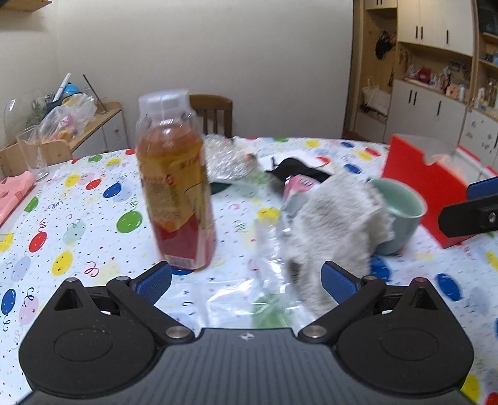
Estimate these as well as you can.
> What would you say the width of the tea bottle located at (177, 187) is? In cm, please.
6.2 centimetres
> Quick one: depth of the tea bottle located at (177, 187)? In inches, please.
7.7 inches
